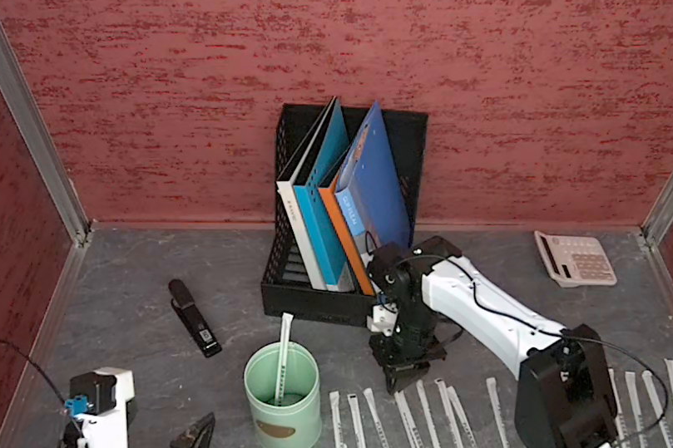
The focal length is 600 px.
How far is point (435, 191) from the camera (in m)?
1.18
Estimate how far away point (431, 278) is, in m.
0.72
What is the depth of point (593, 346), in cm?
61.2
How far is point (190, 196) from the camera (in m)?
1.21
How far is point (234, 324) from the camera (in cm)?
107.8
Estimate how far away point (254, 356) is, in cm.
86.0
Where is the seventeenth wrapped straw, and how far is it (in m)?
(288, 319), 0.854 m
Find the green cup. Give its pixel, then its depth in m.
(286, 429), 0.855 m
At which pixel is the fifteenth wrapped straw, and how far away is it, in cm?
(336, 407), 97.5 cm
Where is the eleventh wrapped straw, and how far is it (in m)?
(630, 381), 1.007 m
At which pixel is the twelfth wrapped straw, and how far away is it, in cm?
(671, 376), 101.3 cm
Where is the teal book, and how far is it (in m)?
(322, 229), 0.922 m
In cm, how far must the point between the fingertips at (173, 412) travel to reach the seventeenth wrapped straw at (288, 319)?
24.9
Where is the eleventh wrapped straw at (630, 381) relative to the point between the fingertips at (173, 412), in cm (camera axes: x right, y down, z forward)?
66.5, 2.5, 36.1
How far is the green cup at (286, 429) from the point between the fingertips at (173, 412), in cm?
24.2
